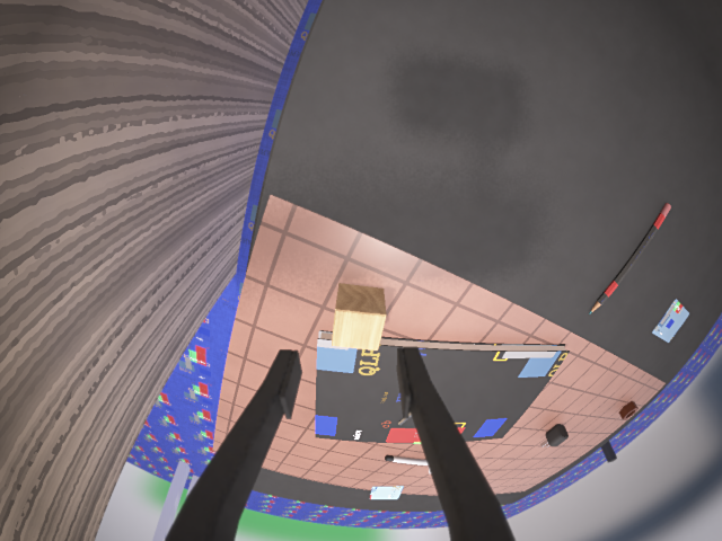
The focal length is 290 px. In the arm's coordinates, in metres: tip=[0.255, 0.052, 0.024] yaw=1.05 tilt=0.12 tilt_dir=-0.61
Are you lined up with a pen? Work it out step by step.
Pen: at (405, 460)
Going straight down, the gripper lands at: (353, 271)
Offset right in the picture ≈ 0.053 m
Offset up in the picture ≈ -0.287 m
Picture right, in the arm's axes = (cos(yaw), sin(yaw)) = (cos(1.05), sin(1.05)) = (0.498, 0.867)
Picture up, in the arm's axes = (-sin(yaw), cos(yaw)) = (-0.867, 0.498)
Move = offset right × picture right + offset up × picture up = 0.053 × (0.498, 0.867) + (-0.287) × (-0.867, 0.498) = (0.275, -0.097) m
New position = tip + move = (0.255, 0.052) + (0.275, -0.097) = (0.530, -0.045) m
Length of the move = √(0.275² + (-0.097)²) = 0.292 m
Lined up (within 0.02 m)? 0.292 ≥ 0.02, so no
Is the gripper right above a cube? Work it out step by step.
Cube: at (359, 317)
Going straight down, the gripper lands at: (353, 271)
Offset right in the picture ≈ 0.003 m
Offset up in the picture ≈ -0.014 m
Picture right, in the arm's axes = (cos(yaw), sin(yaw)) = (cos(1.05), sin(1.05)) = (0.498, 0.867)
Picture up, in the arm's axes = (-sin(yaw), cos(yaw)) = (-0.867, 0.498)
Move = offset right × picture right + offset up × picture up = 0.003 × (0.498, 0.867) + (-0.014) × (-0.867, 0.498) = (0.014, -0.004) m
New position = tip + move = (0.255, 0.052) + (0.014, -0.004) = (0.269, 0.048) m
Length of the move = √(0.014² + (-0.004)²) = 0.015 m
Lined up (within 0.02 m)? 0.015 < 0.02, so yes
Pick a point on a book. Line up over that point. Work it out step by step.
Book: at (458, 373)
Going straight down, the gripper lands at: (353, 271)
Offset right in the picture ≈ 0.084 m
Offset up in the picture ≈ -0.098 m
Picture right, in the arm's axes = (cos(yaw), sin(yaw)) = (cos(1.05), sin(1.05)) = (0.498, 0.867)
Picture up, in the arm's axes = (-sin(yaw), cos(yaw)) = (-0.867, 0.498)
Move = offset right × picture right + offset up × picture up = 0.084 × (0.498, 0.867) + (-0.098) × (-0.867, 0.498) = (0.127, 0.024) m
New position = tip + move = (0.255, 0.052) + (0.127, 0.024) = (0.382, 0.076) m
Length of the move = √(0.127² + 0.024²) = 0.129 m
Lined up before the move (within 0.02 m)? 0.129 ≥ 0.02, so no
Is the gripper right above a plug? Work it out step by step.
Plug: at (555, 436)
Going straight down, the gripper lands at: (353, 271)
Offset right in the picture ≈ 0.267 m
Offset up in the picture ≈ -0.265 m
Picture right, in the arm's axes = (cos(yaw), sin(yaw)) = (cos(1.05), sin(1.05)) = (0.498, 0.867)
Picture up, in the arm's axes = (-sin(yaw), cos(yaw)) = (-0.867, 0.498)
Move = offset right × picture right + offset up × picture up = 0.267 × (0.498, 0.867) + (-0.265) × (-0.867, 0.498) = (0.363, 0.100) m
New position = tip + move = (0.255, 0.052) + (0.363, 0.100) = (0.618, 0.152) m
Length of the move = √(0.363² + 0.100²) = 0.377 m
Lined up (within 0.02 m)? 0.377 ≥ 0.02, so no
